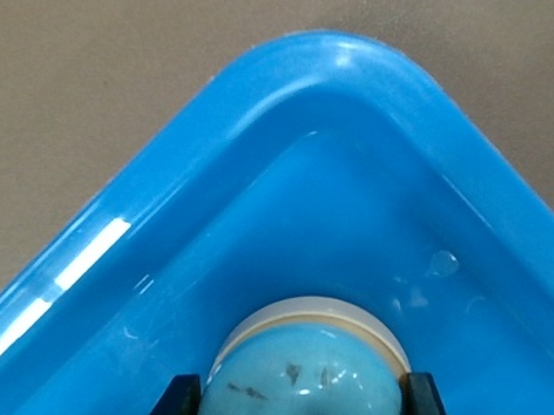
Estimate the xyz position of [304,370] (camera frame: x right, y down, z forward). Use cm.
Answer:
(0.7, 4.0, 13.2)

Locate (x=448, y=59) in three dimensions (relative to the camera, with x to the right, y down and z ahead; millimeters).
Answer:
(51, -44, 152)

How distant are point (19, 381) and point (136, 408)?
0.118 feet

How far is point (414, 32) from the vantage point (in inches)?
6.00

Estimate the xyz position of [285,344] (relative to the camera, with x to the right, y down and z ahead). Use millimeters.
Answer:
(2, 35, 138)

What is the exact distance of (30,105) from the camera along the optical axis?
16.9 cm

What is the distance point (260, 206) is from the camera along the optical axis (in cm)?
16.3

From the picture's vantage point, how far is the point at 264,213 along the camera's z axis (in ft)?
0.53

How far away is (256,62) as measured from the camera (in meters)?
0.12

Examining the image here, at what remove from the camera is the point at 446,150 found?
12.5 centimetres

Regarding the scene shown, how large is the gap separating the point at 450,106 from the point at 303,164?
0.05m

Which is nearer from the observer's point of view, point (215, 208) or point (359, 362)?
point (359, 362)

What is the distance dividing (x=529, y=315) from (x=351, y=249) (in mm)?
57

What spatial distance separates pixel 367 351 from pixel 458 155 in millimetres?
56

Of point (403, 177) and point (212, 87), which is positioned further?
point (403, 177)

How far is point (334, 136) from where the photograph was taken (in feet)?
0.51

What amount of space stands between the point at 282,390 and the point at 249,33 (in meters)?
0.10

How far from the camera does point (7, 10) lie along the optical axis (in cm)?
16.6

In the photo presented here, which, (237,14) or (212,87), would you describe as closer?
(212,87)

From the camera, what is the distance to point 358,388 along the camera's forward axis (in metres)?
0.13

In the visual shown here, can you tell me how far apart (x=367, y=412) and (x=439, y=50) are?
0.338 ft
